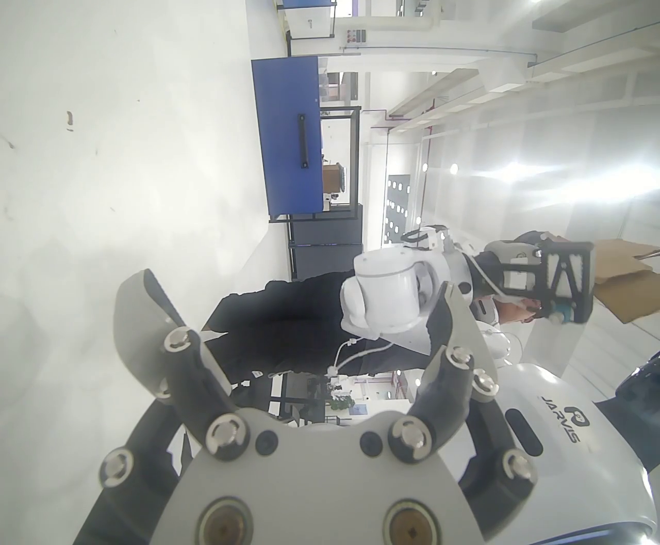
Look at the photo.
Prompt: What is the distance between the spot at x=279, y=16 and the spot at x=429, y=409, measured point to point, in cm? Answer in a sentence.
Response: The direct distance between the spot at x=279, y=16 and the spot at x=429, y=409 works out to 594.9 cm.

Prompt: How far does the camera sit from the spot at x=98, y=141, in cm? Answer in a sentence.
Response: The range from the camera to the spot at x=98, y=141 is 15.3 cm.

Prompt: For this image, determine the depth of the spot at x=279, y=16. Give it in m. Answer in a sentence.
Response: The depth of the spot at x=279, y=16 is 3.955 m.

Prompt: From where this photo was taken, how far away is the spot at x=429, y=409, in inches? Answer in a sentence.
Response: From where the picture was taken, the spot at x=429, y=409 is about 2.7 in away.

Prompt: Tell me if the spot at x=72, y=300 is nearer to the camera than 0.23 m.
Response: Yes

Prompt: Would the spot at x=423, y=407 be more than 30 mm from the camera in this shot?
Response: Yes

